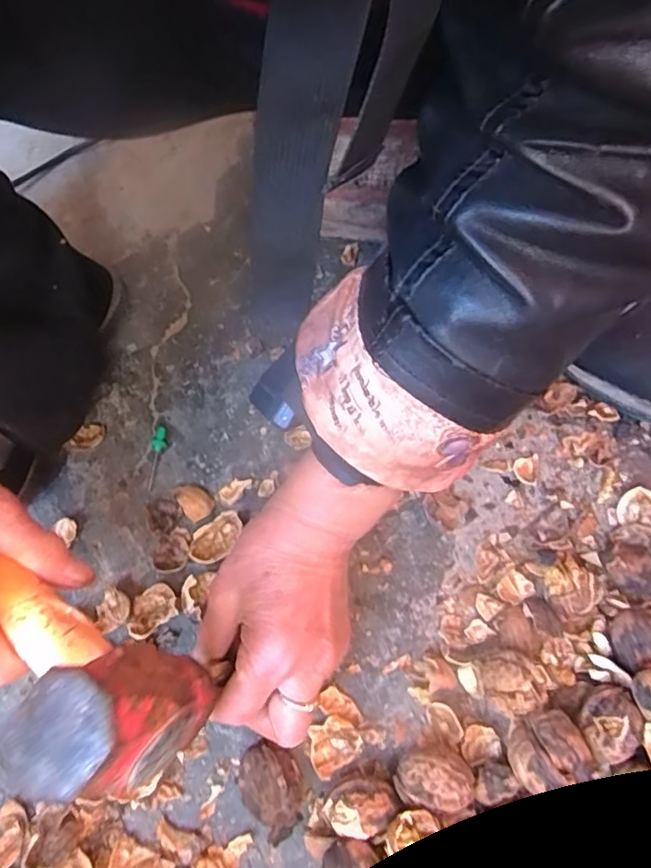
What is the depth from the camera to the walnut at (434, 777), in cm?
28.0
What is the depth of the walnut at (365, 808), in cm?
27.8
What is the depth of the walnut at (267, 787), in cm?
28.4
